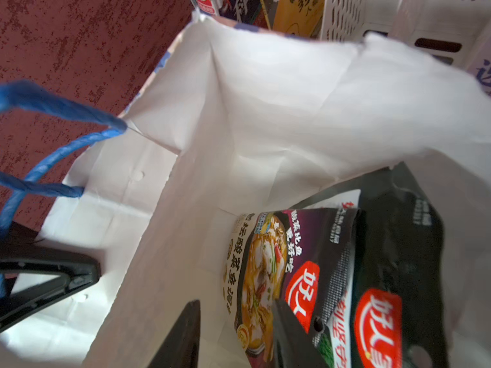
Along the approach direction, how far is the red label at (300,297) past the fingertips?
The red label at (300,297) is 4.7 centimeters ahead.
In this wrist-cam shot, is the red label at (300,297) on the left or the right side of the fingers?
Going by the photo, right.
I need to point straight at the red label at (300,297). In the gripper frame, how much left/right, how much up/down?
Move 4.8 centimeters right and 4.8 centimeters down.
